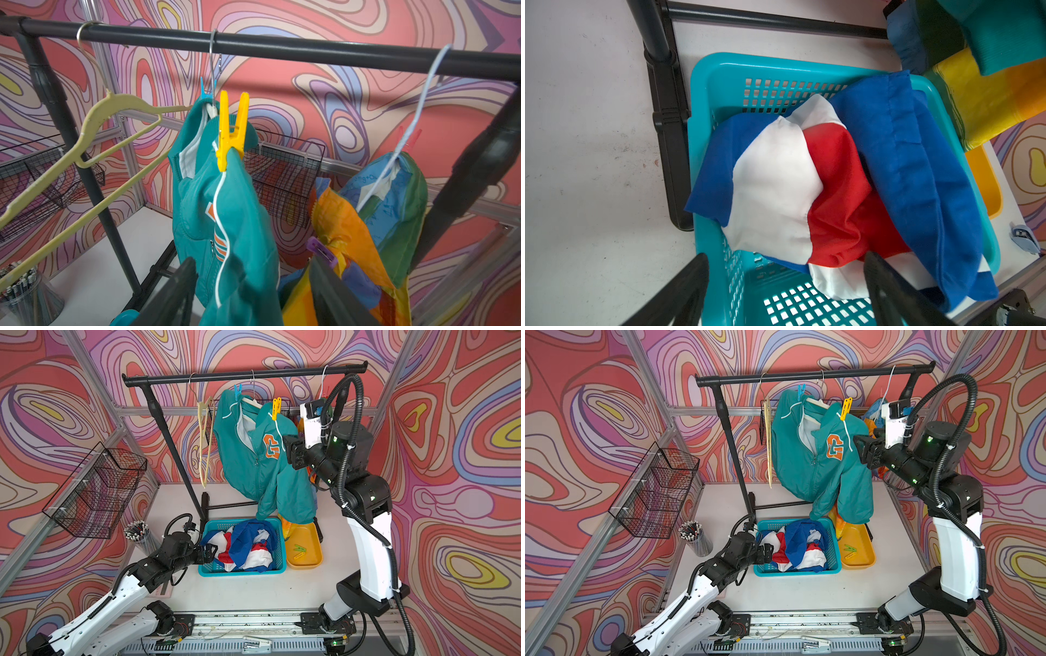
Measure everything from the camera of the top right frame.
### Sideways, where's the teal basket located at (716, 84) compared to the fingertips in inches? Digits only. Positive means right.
-2.7

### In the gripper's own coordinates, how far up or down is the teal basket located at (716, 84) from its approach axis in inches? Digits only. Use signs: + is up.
2.7

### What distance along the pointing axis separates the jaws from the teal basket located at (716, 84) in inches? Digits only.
5.1

